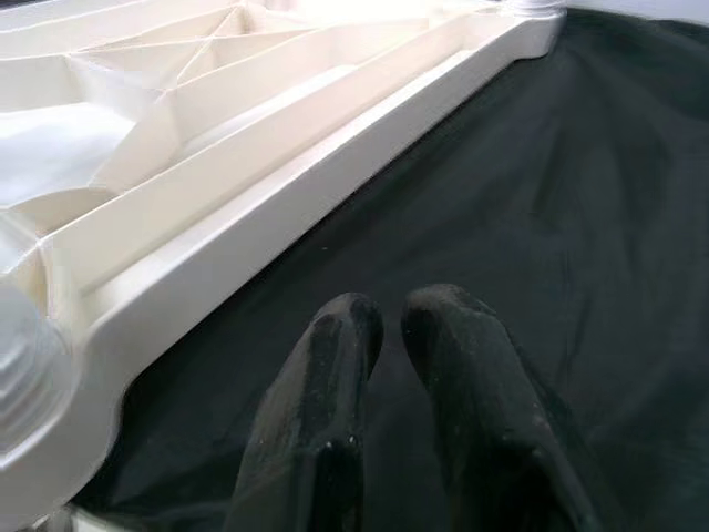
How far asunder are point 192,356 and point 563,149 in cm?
21.4

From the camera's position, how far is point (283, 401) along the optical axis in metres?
0.065

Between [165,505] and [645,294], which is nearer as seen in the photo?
[165,505]

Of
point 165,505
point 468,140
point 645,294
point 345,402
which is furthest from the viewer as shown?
point 468,140

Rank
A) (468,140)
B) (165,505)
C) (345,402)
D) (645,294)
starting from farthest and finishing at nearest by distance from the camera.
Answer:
(468,140)
(645,294)
(165,505)
(345,402)

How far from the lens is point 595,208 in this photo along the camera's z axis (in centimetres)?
21.1

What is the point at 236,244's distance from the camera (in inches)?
6.13

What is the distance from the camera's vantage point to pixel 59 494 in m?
0.116

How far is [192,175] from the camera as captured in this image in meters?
0.151

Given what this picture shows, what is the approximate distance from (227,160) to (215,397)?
0.267 ft

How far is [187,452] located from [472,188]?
6.52 inches

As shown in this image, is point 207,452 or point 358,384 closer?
point 358,384

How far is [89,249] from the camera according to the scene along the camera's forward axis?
0.422 ft

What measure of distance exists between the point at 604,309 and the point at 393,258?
3.22 inches

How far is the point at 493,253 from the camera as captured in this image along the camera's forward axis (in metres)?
0.191

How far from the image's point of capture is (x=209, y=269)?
0.488 ft

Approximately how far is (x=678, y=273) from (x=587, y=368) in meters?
0.067

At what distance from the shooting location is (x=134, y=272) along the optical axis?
0.136 m

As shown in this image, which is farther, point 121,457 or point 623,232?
point 623,232

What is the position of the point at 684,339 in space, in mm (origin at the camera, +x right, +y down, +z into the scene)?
(116, 28, 158)

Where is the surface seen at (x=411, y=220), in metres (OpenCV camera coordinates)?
(0.025, -0.018, 0.203)

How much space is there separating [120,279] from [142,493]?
0.061 m

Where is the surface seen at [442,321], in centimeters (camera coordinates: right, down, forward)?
(1.5, 1.1, 7.9)
